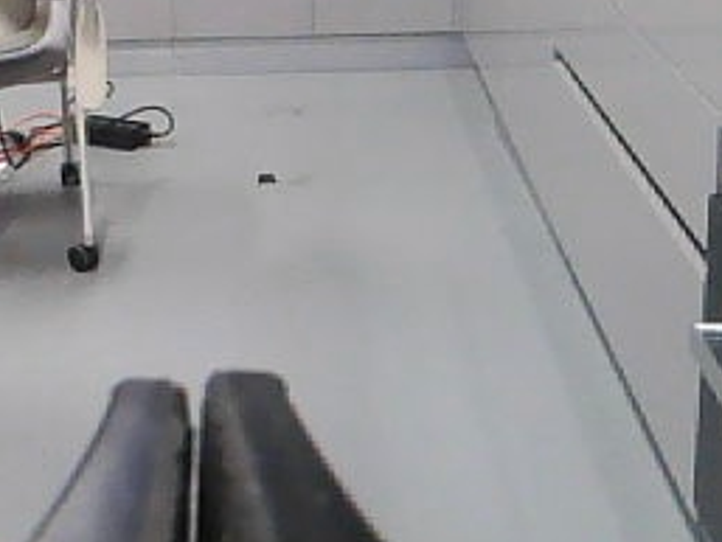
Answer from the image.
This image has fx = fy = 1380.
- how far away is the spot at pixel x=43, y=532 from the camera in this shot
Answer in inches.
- approx. 3.5 in
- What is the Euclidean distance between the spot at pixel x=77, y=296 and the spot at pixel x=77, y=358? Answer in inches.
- approx. 10.0 in
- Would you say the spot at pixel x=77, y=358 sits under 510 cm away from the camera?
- yes
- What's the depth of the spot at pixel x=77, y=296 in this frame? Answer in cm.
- approx. 248.6 cm
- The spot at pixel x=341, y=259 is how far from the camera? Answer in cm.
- approx. 263.7 cm
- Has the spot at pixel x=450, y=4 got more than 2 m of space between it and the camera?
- yes
